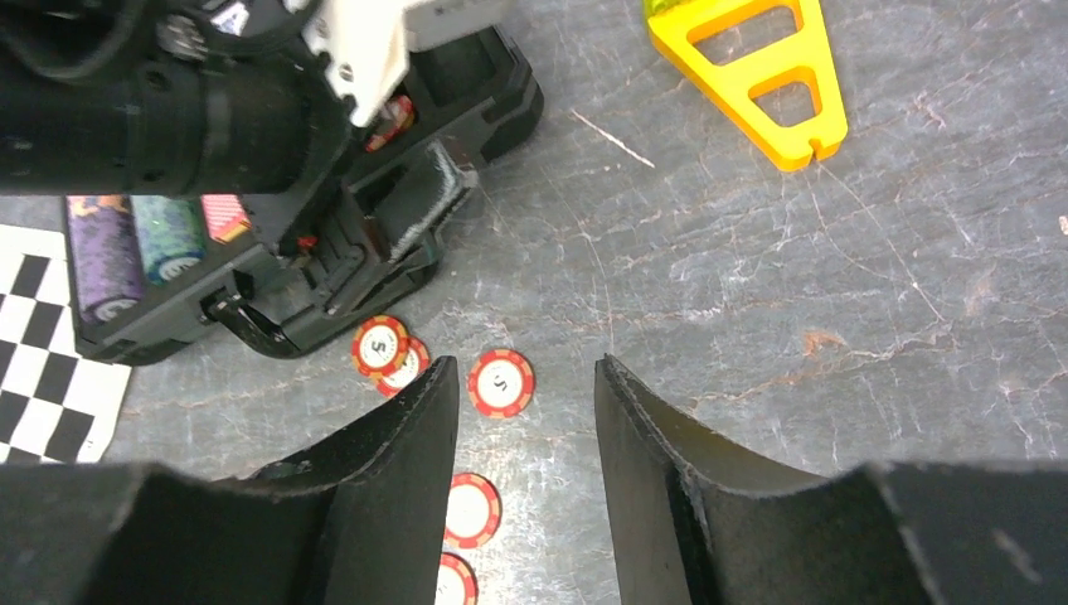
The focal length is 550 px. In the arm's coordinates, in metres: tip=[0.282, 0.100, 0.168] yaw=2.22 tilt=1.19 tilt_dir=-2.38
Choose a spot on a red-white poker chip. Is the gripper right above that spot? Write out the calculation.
Red-white poker chip: at (501, 372)
Where the gripper would land: (611, 414)
Offset right in the picture ~ -0.061 m
Offset up in the picture ~ 0.027 m
Picture right, in the arm's axes = (cos(yaw), sin(yaw)) = (cos(2.22), sin(2.22)) = (-0.605, 0.797)
Picture up, in the arm's axes = (-sin(yaw), cos(yaw)) = (-0.797, -0.605)
Move = offset right * picture right + offset up * picture up = -0.061 * (-0.605, 0.797) + 0.027 * (-0.797, -0.605) = (0.015, -0.065) m
Goal = tip + move = (0.282, 0.100) + (0.015, -0.065) = (0.297, 0.035) m
Length of the move = sqrt(0.015**2 + (-0.065)**2) = 0.067 m
Lined up (within 0.02 m)? 0.067 >= 0.02, so no
